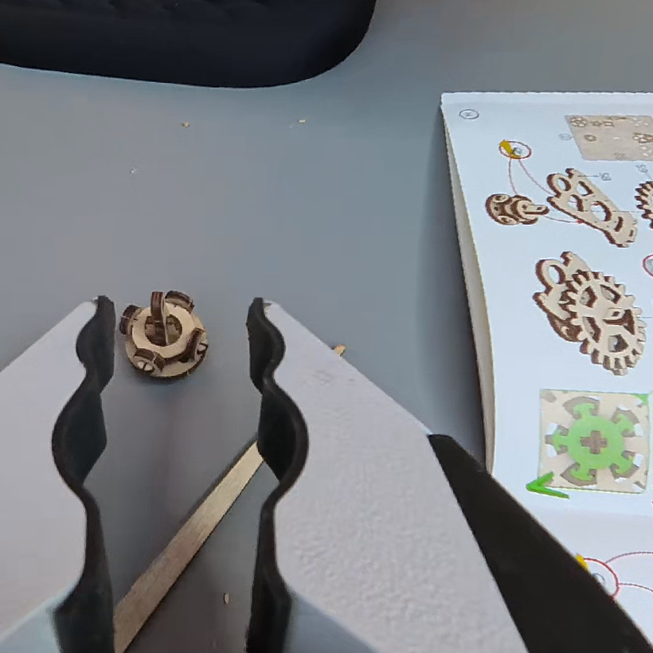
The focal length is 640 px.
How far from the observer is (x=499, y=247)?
0.20 m

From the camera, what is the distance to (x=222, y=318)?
19.5cm

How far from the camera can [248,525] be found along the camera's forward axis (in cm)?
16.3

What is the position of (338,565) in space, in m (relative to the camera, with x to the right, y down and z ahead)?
(0.000, 0.028, 0.075)

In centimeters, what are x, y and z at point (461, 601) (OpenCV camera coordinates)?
(1.4, 3.0, 7.3)

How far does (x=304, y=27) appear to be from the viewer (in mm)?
244

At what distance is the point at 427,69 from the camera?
260mm

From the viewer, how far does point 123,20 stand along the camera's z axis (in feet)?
0.78

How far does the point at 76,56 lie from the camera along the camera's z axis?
24.2 centimetres

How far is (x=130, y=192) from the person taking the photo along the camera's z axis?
0.22m

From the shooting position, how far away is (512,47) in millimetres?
269

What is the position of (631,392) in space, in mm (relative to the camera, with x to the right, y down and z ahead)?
(72, 17, 178)
